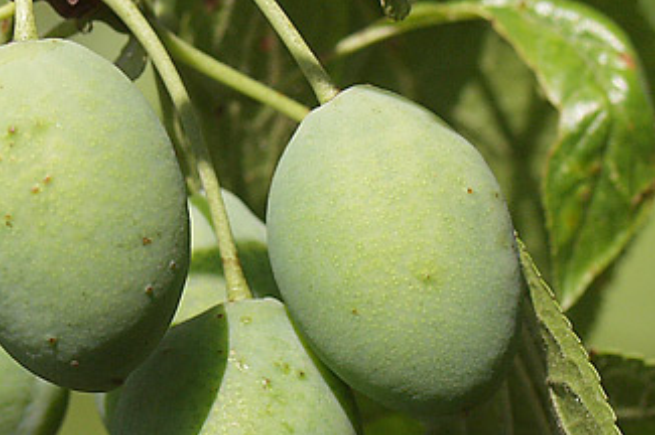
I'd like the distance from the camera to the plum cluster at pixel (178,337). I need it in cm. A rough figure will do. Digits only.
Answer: 21
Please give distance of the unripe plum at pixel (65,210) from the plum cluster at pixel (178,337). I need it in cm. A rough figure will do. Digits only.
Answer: 2
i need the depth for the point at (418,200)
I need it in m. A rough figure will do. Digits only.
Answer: 0.19
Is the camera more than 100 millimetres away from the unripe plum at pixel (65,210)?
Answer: Yep.
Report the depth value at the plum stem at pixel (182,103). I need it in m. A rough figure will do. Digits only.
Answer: 0.22
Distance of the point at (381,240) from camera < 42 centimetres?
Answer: Yep.
